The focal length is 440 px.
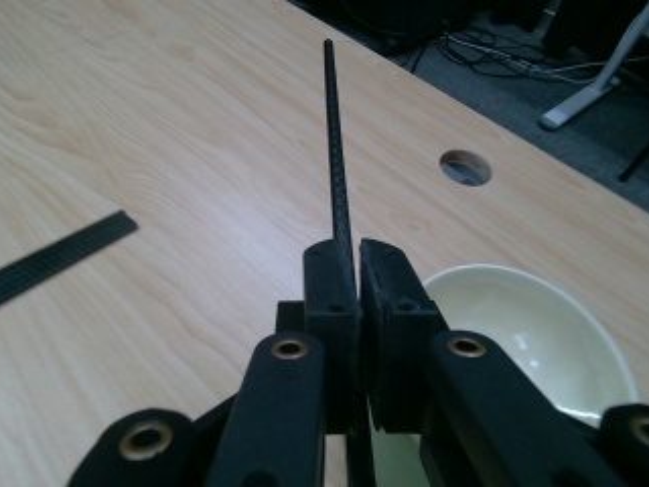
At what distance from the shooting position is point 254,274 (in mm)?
320

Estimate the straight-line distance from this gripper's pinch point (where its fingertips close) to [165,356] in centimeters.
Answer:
20.5

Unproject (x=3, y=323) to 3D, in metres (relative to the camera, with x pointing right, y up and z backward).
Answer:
(-0.207, -0.052, -0.275)

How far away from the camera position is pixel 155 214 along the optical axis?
342 millimetres

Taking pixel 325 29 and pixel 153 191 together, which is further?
pixel 325 29

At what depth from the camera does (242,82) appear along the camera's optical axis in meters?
0.461

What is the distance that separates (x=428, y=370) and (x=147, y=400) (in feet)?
0.773

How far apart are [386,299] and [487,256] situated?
0.300 meters

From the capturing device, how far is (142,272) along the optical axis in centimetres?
31.0

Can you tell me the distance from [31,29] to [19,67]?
0.077 meters

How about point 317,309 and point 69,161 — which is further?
point 69,161

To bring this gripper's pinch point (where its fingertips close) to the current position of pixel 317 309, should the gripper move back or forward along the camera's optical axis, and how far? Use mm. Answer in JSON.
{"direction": "back", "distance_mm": 37}

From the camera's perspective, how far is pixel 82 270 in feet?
1.000

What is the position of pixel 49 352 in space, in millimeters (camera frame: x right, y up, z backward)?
(-171, -68, -268)

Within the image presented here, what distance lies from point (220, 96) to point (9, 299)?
0.265 m

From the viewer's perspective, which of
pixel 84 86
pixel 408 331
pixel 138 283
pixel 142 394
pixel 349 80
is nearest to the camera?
pixel 408 331

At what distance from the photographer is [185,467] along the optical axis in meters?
0.052

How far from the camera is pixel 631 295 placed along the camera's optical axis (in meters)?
0.347

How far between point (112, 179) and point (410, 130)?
28.0 centimetres

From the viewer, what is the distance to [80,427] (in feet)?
0.802

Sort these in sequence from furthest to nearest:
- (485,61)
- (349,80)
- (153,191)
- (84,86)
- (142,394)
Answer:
1. (485,61)
2. (349,80)
3. (84,86)
4. (153,191)
5. (142,394)

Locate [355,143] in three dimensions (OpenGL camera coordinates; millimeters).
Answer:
(30, 95, -420)

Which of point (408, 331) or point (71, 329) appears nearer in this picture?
point (408, 331)

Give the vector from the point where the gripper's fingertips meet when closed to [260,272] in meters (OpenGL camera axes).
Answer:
(-0.052, -0.015, -0.208)

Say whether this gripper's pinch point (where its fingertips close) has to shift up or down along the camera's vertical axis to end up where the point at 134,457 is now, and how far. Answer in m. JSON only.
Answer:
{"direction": "down", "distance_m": 0.019}

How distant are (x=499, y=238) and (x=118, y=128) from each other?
1.148 ft

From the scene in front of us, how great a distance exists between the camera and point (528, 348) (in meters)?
0.270
